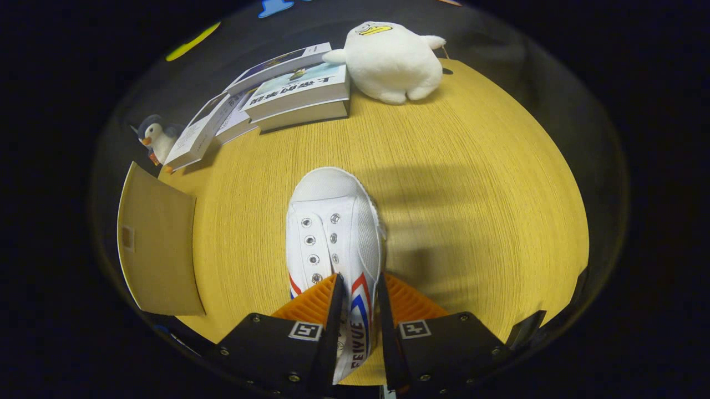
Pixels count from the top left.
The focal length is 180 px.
Judging by eye, the point at (363, 108) is 25.0 cm from the camera.
The camera is separated from the yellow wood-grain tabletop @ (471, 194) by 18.4 cm.
The distance between the lens and the point at (316, 197) is 16.1 cm.
